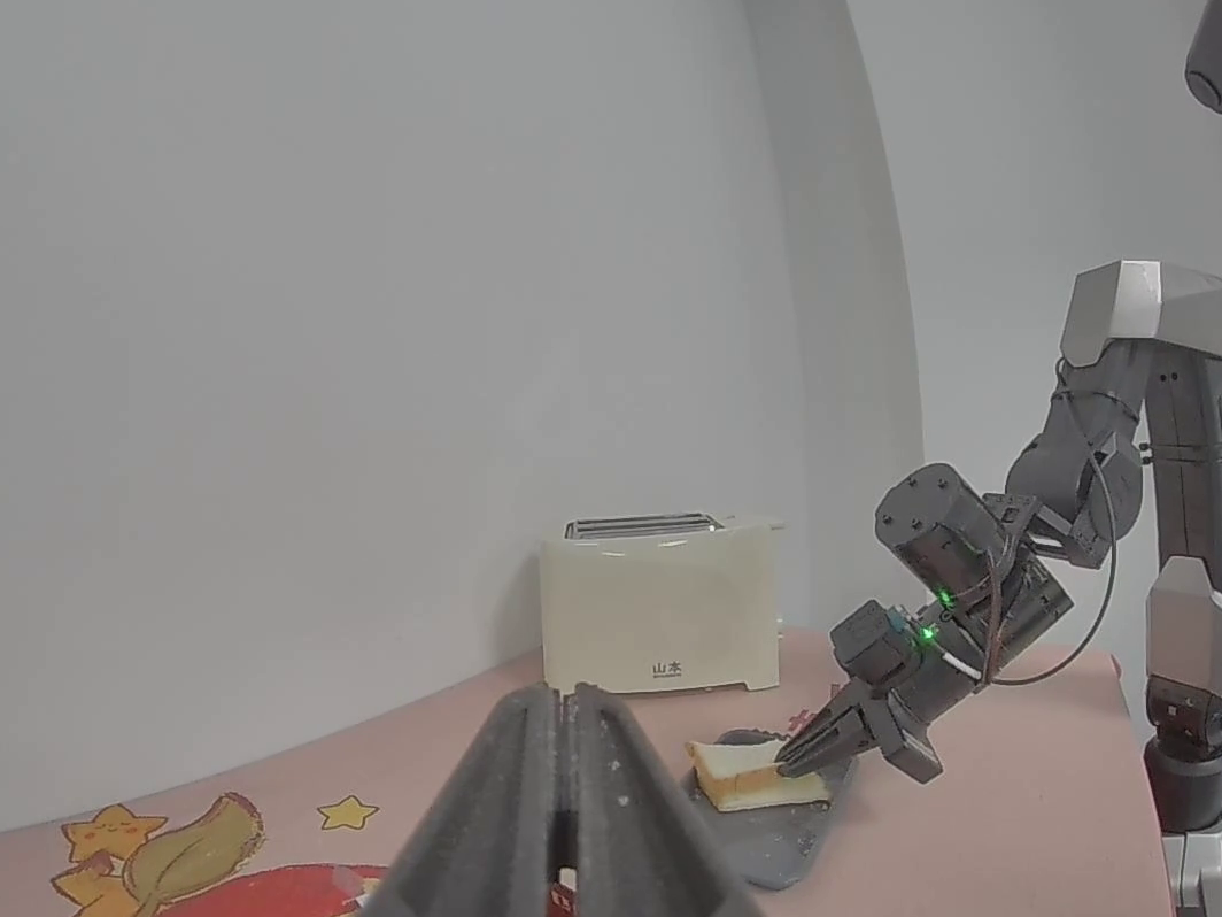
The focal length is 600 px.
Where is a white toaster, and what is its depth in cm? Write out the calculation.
Pixel: (652, 605)
Opposite edges: (542, 606), (776, 600)
Span in pixels = √((776 - 542)² + (606 - 600)²) = 234 px
Physical span ≈ 21.9 cm
Distance = focal length · physical span / span in pixels = 600 · 21.9 / 234 = 56.2 cm
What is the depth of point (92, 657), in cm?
33.9
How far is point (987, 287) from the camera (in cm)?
112.1
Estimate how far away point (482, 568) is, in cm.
62.6
